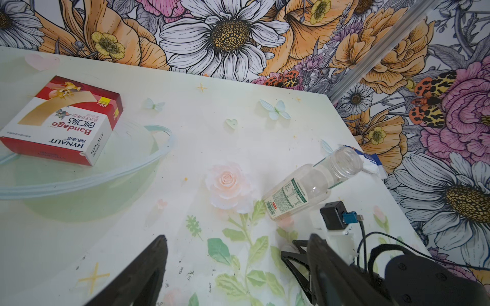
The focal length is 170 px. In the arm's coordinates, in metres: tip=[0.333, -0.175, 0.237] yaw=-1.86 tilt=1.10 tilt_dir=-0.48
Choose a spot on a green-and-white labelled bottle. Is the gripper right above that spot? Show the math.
Green-and-white labelled bottle: at (299, 190)
Going straight down, the gripper lands at: (188, 263)
Error right in the image ~ 0.151 m
Error up in the image ~ 0.093 m
Image right, in the arm's axes = (cos(yaw), sin(yaw)) = (cos(-1.86), sin(-1.86)) = (-0.285, -0.958)
Image up, in the arm's axes = (-sin(yaw), cos(yaw)) = (0.958, -0.285)
Move = error right * image right + error up * image up = 0.151 * (-0.285, -0.958) + 0.093 * (0.958, -0.285) = (0.046, -0.171) m
New position = tip + move = (0.333, -0.175) + (0.046, -0.171) = (0.379, -0.346) m
Distance to move = sqrt(0.046**2 + (-0.171)**2) = 0.177 m
Lined up (within 0.02 m)? 0.177 >= 0.02, so no
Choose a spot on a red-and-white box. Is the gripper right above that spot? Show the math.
Red-and-white box: at (61, 119)
Going straight down, the gripper lands at: (188, 263)
Error right in the image ~ -0.232 m
Error up in the image ~ 0.177 m
Image right, in the arm's axes = (cos(yaw), sin(yaw)) = (cos(-1.86), sin(-1.86)) = (-0.285, -0.958)
Image up, in the arm's axes = (-sin(yaw), cos(yaw)) = (0.958, -0.285)
Move = error right * image right + error up * image up = -0.232 * (-0.285, -0.958) + 0.177 * (0.958, -0.285) = (0.236, 0.172) m
New position = tip + move = (0.333, -0.175) + (0.236, 0.172) = (0.569, -0.003) m
Distance to move = sqrt(0.236**2 + 0.172**2) = 0.292 m
Lined up (within 0.02 m)? 0.292 >= 0.02, so no
